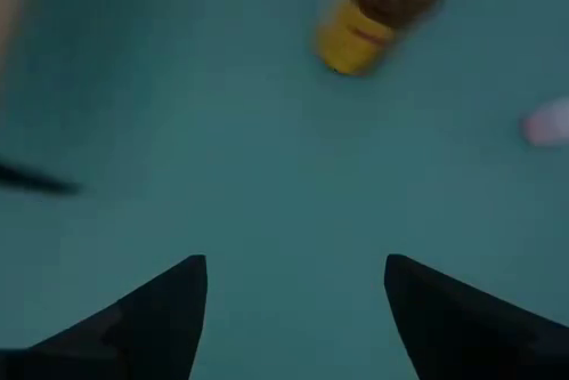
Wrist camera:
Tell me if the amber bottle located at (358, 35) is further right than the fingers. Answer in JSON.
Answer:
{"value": true}
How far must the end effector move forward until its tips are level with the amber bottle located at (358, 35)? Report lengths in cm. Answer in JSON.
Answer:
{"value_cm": 20.6}
